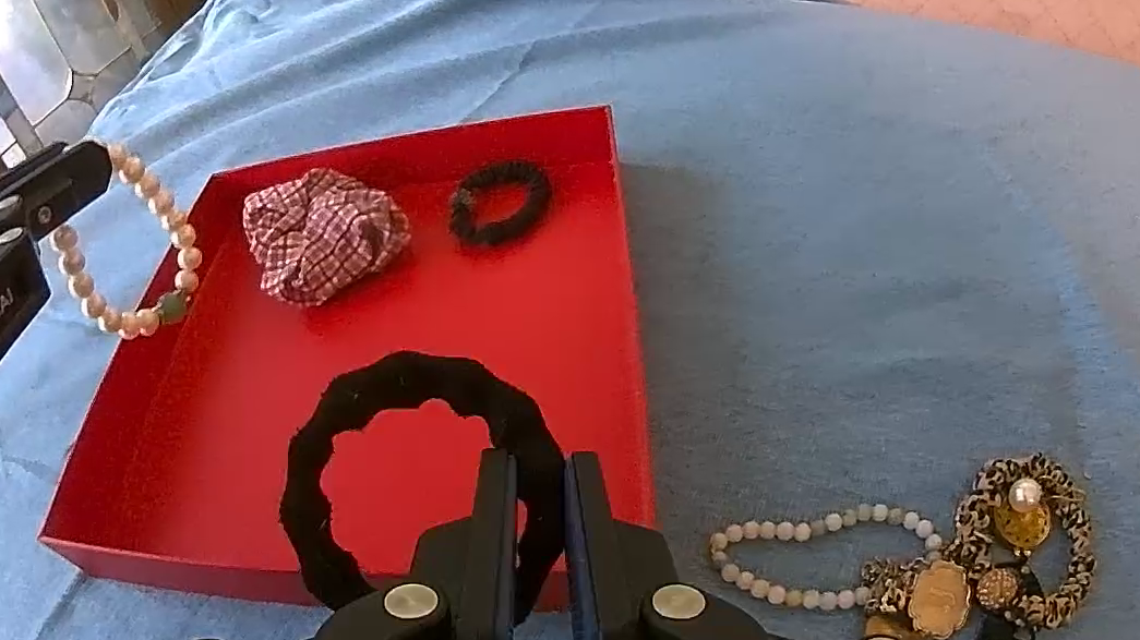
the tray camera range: 0.25 meters.
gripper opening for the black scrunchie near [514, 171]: 0.06 meters.
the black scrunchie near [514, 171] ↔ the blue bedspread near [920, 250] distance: 0.20 meters.
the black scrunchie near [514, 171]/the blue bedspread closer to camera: The blue bedspread.
